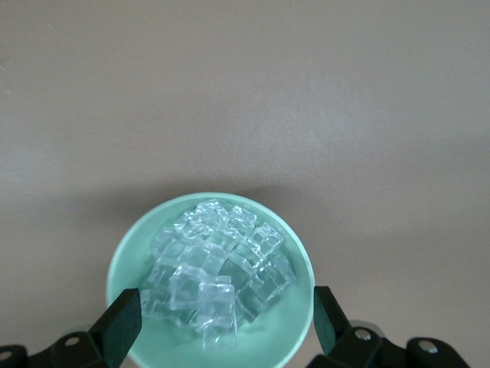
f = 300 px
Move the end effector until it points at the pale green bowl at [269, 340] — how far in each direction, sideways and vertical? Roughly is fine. Right: 3 cm and down: 6 cm
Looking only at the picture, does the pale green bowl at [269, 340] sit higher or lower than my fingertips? Lower
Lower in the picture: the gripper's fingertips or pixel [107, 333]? Pixel [107, 333]
